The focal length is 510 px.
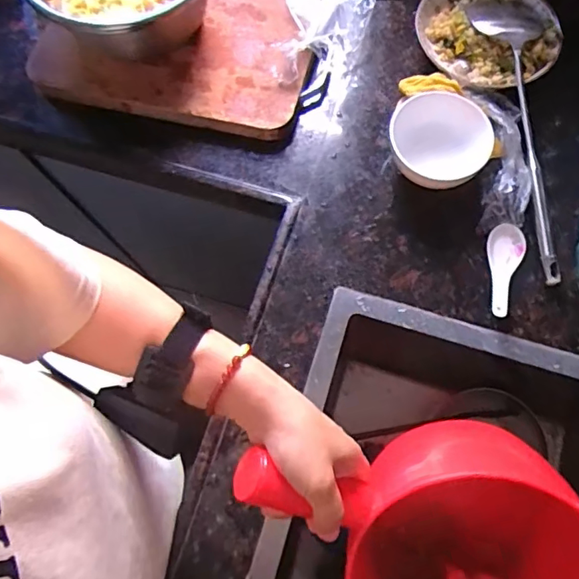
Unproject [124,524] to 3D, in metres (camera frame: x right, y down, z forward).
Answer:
(-0.102, 0.146, 0.347)

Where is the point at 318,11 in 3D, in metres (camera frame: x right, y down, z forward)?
(0.037, -0.361, 0.638)

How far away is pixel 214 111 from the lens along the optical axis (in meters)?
0.599

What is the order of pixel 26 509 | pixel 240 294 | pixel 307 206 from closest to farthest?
pixel 26 509
pixel 307 206
pixel 240 294

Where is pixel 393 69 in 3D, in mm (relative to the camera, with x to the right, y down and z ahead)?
(136, -289, 644)

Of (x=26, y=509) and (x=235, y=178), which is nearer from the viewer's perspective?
(x=26, y=509)

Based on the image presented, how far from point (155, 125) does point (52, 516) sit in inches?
19.12

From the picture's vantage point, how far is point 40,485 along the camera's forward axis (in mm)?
252

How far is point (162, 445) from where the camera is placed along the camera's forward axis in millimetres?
393

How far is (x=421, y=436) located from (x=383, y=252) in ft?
0.653

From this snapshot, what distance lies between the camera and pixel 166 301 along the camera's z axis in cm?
38.3

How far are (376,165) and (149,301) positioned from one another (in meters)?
0.340

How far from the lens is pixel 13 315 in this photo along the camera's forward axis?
341 millimetres

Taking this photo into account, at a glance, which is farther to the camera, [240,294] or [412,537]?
[240,294]

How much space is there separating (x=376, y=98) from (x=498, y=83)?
152 mm

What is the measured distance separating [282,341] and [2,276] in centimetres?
28.1

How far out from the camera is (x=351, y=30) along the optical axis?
2.068 ft

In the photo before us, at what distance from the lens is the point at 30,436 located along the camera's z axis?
25.8 centimetres

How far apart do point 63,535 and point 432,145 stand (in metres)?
0.491

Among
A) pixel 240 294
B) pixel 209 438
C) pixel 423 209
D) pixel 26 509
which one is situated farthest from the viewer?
pixel 240 294

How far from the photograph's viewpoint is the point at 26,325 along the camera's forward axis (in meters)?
0.349

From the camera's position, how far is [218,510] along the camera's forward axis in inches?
19.56

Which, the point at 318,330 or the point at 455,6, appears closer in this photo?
the point at 318,330
